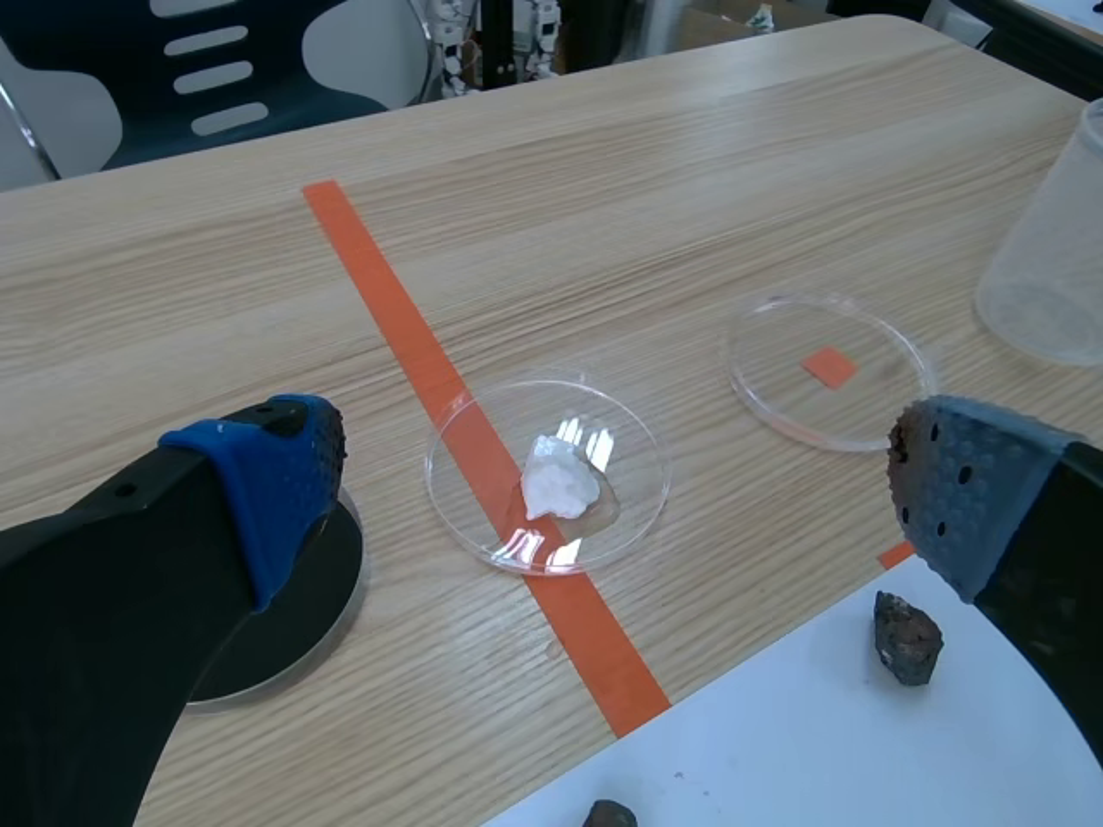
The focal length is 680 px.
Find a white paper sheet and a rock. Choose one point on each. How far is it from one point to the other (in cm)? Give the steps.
White paper sheet: pixel (805, 736), depth ≈ 20.3 cm
Rock: pixel (905, 636), depth ≈ 20.4 cm
Gap in the image plane ≈ 4.3 cm
Depth gap = 20.4 - 20.3 = 0.1 cm
Distance = sqrt(gap in the image plane^2 + depth gap^2) = sqrt(4.3^2 + 0.1^2) = 4.3 cm
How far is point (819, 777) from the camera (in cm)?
19.5
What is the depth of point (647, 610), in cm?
22.6
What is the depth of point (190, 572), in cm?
7.8
